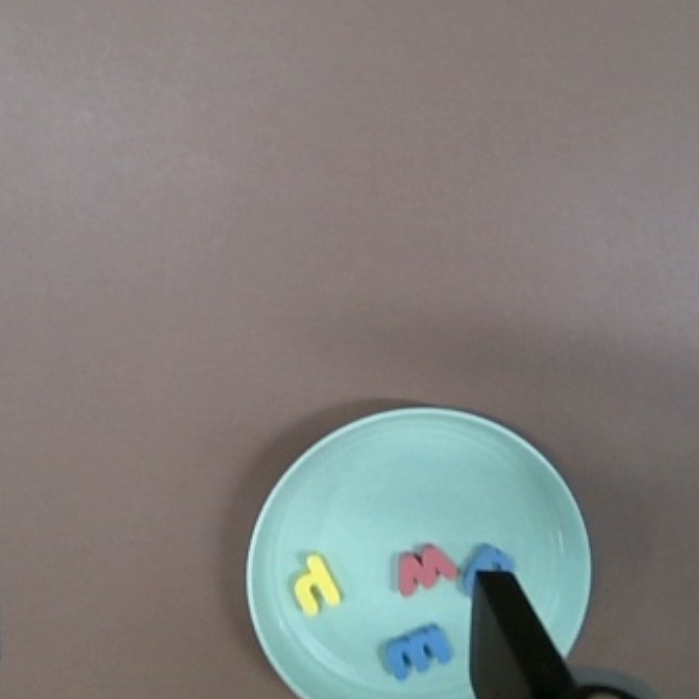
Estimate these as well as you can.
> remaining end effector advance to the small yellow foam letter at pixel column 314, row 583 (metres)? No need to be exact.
I'd say 0.31 metres.
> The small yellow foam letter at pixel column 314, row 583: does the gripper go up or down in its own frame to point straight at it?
For pointing at the small yellow foam letter at pixel column 314, row 583, the required vertical shift in gripper coordinates is down.
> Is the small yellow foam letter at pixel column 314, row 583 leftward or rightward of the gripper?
I'm going with right.
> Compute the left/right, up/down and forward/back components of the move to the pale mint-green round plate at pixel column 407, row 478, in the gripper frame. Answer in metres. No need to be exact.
Shift 0.08 metres to the right, 0.07 metres down and 0.31 metres forward.
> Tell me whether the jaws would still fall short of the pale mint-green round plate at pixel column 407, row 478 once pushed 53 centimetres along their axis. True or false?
false
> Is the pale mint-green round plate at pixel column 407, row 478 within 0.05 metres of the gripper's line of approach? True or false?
false
